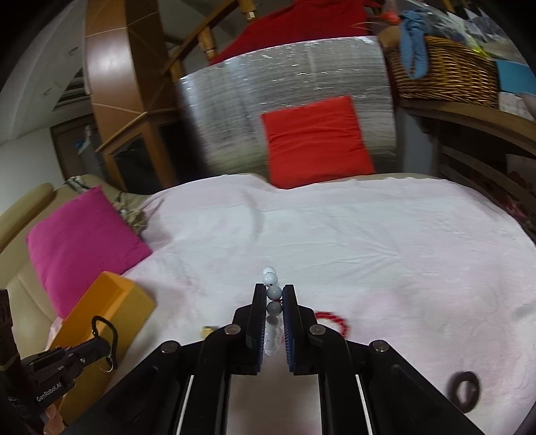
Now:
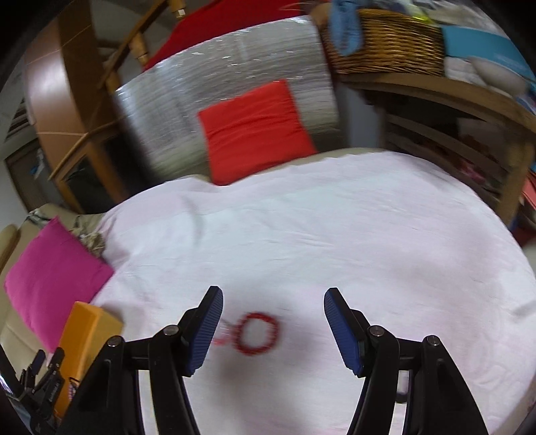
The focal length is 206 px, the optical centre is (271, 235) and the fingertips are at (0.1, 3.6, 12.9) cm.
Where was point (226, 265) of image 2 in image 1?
[288, 261]
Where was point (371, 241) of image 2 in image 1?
[434, 256]
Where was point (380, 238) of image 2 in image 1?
[443, 254]
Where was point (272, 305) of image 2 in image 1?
[340, 305]
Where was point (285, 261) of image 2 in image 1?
[354, 265]
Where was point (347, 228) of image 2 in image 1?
[412, 241]
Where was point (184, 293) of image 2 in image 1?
[236, 283]
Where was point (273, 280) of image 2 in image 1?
[342, 281]
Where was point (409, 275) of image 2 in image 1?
[469, 292]
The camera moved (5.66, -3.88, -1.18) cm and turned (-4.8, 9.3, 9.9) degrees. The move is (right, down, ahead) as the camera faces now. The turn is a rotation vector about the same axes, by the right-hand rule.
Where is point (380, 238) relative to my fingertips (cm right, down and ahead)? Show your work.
Match in image 1: (443, 254)
Lens distortion: too large to triangulate
Estimated depth ~ 29.2 cm
Right of the camera ~ 17.3 cm
Down from the camera ~ 0.5 cm
From the fingertips = (right, down, depth) - fingertips = (17.3, 0.5, 29.2) - (0.1, 3.6, 12.9) = (17.2, -3.1, 16.3) cm
Between the fingers? no
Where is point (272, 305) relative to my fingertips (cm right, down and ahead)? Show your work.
Match in image 1: (340, 305)
Lens distortion: too large to triangulate
Estimated depth ~ 26.4 cm
Right of the camera ~ 0.2 cm
Down from the camera ~ 9.3 cm
From the fingertips = (right, down, depth) - fingertips = (0.2, 9.3, 26.4) - (0.1, 3.6, 12.9) = (0.1, 5.7, 13.5) cm
Between the fingers? no
